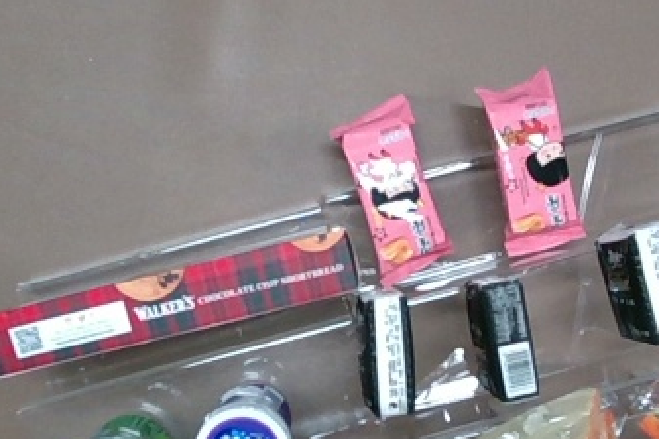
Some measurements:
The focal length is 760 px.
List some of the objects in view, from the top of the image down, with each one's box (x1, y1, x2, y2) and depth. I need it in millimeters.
- pink snack package: [476, 69, 586, 256], 531 mm
- pink snack package: [330, 94, 452, 287], 522 mm
- small black box: [466, 278, 539, 402], 460 mm
- small black box: [358, 291, 415, 419], 457 mm

